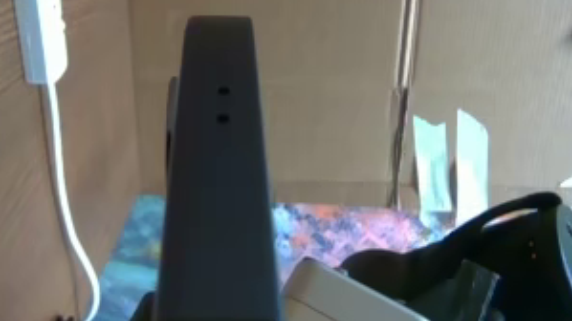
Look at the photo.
what depth is the point at (2,172) at
Round it. Spell it out.
Answer:
Fifty-four centimetres
From this vantage point, how far off is the point at (404,283)? Round it. Spell it out.
Answer:
Twenty-nine centimetres
I need to know which is nearer the camera, the point at (421,171) or the point at (532,276).
Answer:
The point at (532,276)
Straight-line distance, the point at (421,171) to the point at (532,276)? Round it. Spell it out.
Answer:
Eighty-five centimetres
Looking from the camera, how much further away is the point at (121,186) than the point at (18,316)? Round it. Spell it out.
Answer:
Thirty-five centimetres
I want to know how far the point at (404,283) is from the point at (121,186). Round it. Spell it out.
Answer:
Seventy-two centimetres
Give the 3D distance separating the point at (18,316) and the point at (2,172). Round it. Spell it out.
Answer:
Fifteen centimetres
For this image, determine the depth of the point at (446,6). Round it. Spell it out.
Answer:
Ninety-five centimetres
